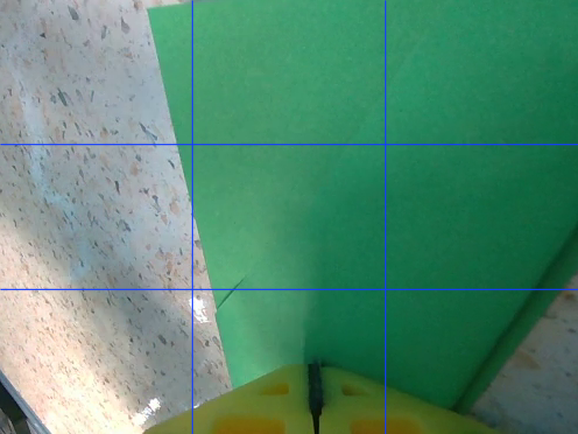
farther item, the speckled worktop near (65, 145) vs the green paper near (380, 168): The speckled worktop
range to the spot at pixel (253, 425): 3 in
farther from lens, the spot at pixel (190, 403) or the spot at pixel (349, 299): The spot at pixel (190, 403)
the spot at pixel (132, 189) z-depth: 5 in
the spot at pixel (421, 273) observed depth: 3 in
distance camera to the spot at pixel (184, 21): 3 in
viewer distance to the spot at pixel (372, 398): 3 in
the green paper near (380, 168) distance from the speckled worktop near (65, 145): 4 in
